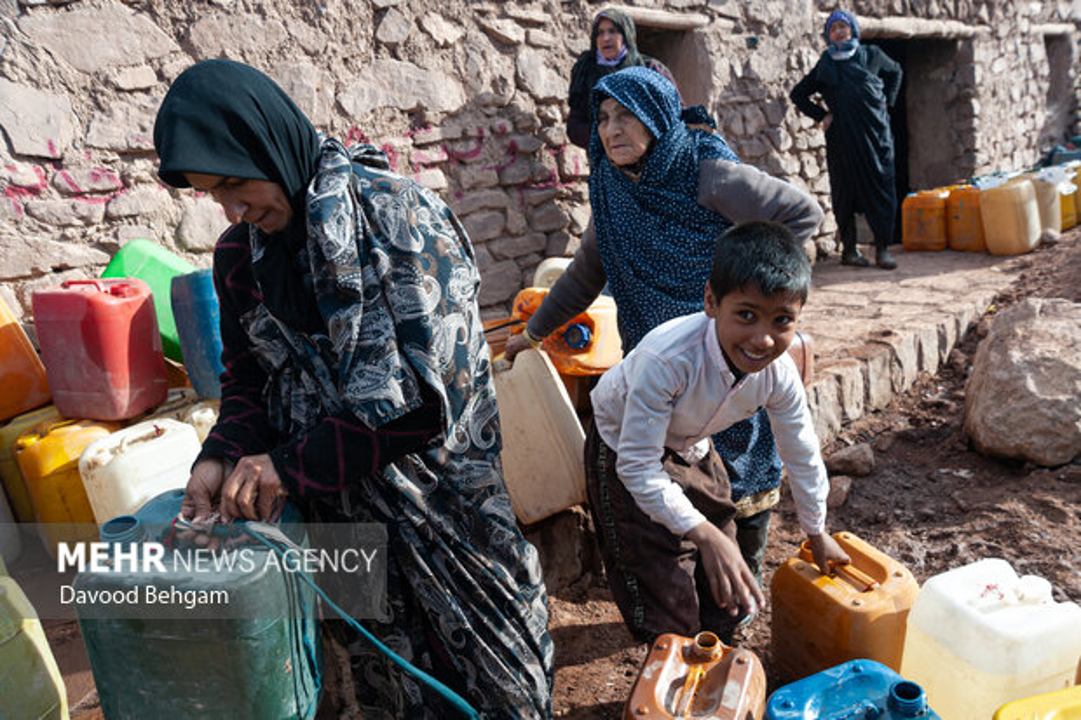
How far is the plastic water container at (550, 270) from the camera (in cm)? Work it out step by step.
Opposite edges: (561, 257), (535, 287)
True size ≈ 17.5 cm
Apparent size = sqrt((561 - 535)^2 + (287 - 257)^2) = 40 px
Focal length ≈ 810 px
Distance = focal length * true size / apparent size = 810 * 17.5 / 40 = 354.4 cm
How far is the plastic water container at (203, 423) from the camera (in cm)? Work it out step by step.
Opposite edges: (200, 401), (200, 442)
True size ≈ 13.5 cm
Apparent size = 442 - 401 = 41 px
Distance = focal length * true size / apparent size = 810 * 13.5 / 41 = 266.7 cm
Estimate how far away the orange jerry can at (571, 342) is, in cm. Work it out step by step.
Opposite edges: (509, 330), (618, 330)
True size ≈ 36.6 cm
Apparent size = 618 - 509 = 109 px
Distance = focal length * true size / apparent size = 810 * 36.6 / 109 = 272.0 cm
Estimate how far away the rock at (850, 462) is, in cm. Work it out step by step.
Opposite edges: (826, 459), (875, 459)
True size ≈ 20.7 cm
Apparent size = 875 - 826 = 49 px
Distance = focal length * true size / apparent size = 810 * 20.7 / 49 = 342.2 cm
